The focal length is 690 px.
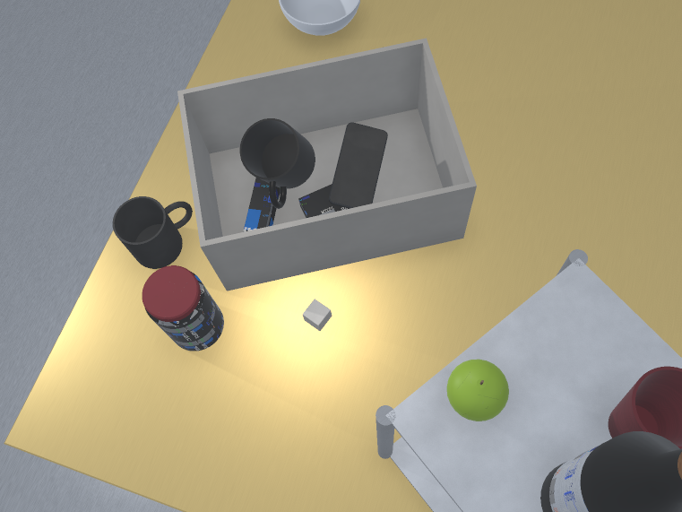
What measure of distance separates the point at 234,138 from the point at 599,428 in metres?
0.729

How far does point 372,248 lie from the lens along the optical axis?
41.40 inches

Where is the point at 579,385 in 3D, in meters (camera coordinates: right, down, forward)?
(0.247, 0.134, 0.719)

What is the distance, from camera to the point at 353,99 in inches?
44.32

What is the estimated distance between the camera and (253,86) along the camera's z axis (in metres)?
1.041

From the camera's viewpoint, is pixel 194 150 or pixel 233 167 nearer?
pixel 194 150

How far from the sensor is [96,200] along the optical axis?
2129 mm

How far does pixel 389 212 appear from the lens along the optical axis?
0.953 metres

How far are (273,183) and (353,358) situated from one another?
282 millimetres

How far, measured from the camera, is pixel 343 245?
1.017 m

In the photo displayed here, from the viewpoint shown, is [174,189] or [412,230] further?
[174,189]

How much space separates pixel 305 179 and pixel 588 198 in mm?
453

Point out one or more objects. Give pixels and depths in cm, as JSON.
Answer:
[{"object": "mug", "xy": [276, 156], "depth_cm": 109.3}, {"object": "phone", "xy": [358, 166], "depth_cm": 109.3}, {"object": "bowl", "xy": [319, 5], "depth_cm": 128.9}]

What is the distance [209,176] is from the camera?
1111 mm

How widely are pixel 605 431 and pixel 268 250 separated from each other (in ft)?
1.634

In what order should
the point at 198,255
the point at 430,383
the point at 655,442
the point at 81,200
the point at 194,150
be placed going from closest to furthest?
the point at 655,442, the point at 430,383, the point at 194,150, the point at 198,255, the point at 81,200

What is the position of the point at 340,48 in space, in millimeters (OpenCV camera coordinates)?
(-2, -375, 1252)

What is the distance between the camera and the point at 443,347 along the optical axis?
1024mm
